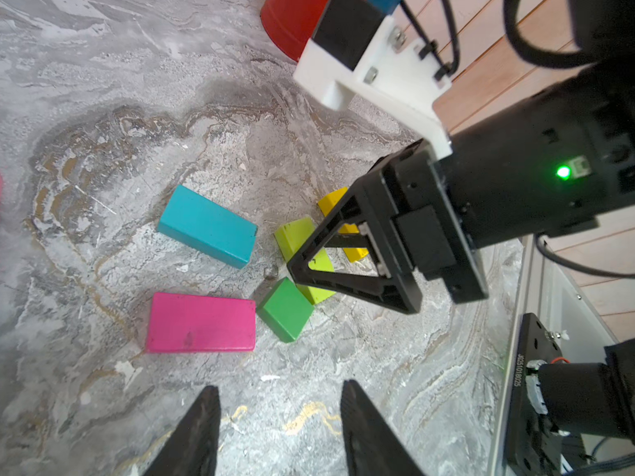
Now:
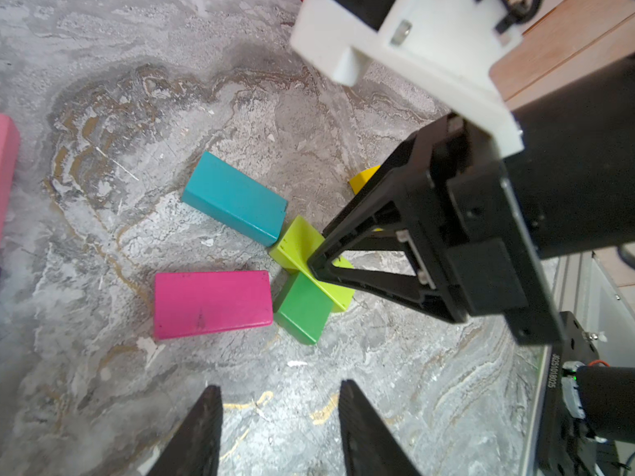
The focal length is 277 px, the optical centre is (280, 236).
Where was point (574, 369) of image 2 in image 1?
[536, 367]
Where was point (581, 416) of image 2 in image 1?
[545, 411]
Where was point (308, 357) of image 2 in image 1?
[281, 371]
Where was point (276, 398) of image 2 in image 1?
[250, 412]
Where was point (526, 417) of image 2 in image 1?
[494, 416]
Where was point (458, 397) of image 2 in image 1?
[427, 400]
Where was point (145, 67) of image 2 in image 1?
[121, 108]
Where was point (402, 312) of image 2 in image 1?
[371, 323]
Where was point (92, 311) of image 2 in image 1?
[72, 339]
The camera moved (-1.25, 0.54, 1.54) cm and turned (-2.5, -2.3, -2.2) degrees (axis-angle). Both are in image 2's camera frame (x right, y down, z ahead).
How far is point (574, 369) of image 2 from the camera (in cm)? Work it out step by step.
Same point in image 1: (536, 367)
Lens distortion: small, but non-square pixels can throw off triangulation
Estimated depth ≈ 28.6 cm
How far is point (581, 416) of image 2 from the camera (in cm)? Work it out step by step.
Same point in image 1: (545, 411)
Lens distortion: small, but non-square pixels can throw off triangulation
Estimated depth ≈ 26.6 cm
